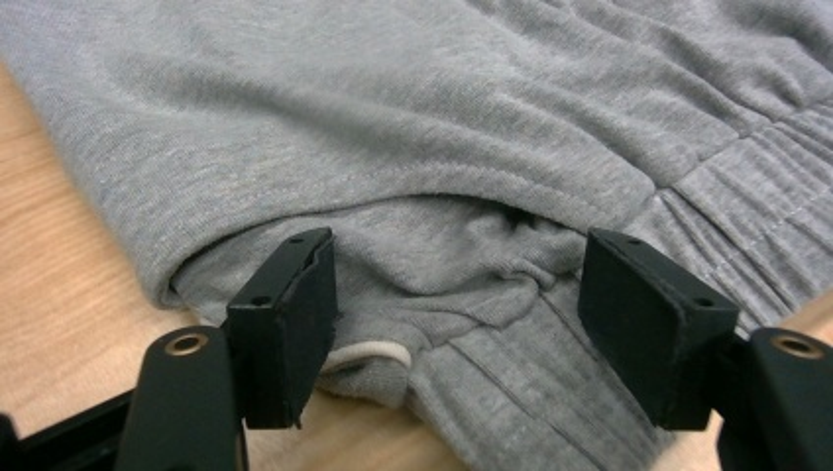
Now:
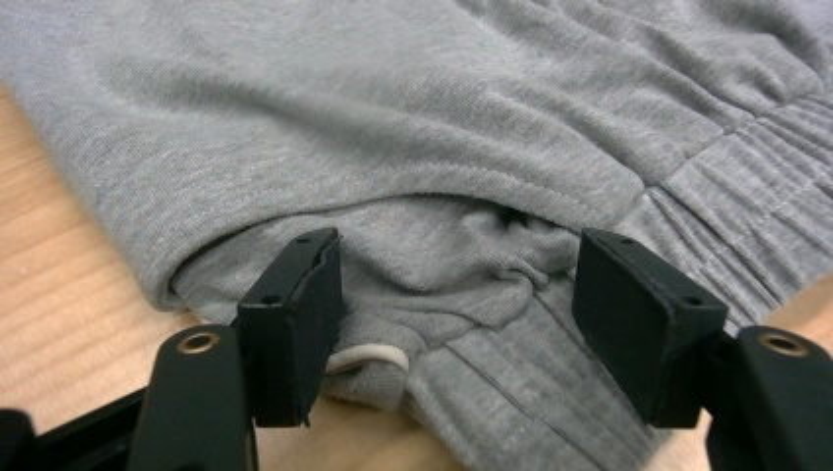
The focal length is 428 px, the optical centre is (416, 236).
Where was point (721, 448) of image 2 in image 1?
on the gripper
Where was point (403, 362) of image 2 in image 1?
moved
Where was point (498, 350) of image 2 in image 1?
moved
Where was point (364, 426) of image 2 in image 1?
moved
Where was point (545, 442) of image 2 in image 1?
moved
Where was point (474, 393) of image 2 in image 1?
moved
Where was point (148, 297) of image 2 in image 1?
moved
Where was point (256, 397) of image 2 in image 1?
on the gripper
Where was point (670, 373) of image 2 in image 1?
on the gripper
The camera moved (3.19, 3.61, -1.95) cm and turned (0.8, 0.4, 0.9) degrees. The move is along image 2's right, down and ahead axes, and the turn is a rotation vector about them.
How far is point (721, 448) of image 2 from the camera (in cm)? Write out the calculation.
In image 1: it moves with the camera, so can't triangulate
Depth by eye ≈ 6.1 cm
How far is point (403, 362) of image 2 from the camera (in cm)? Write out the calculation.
In image 1: it moved, so can't triangulate
Depth by eye ≈ 8.5 cm
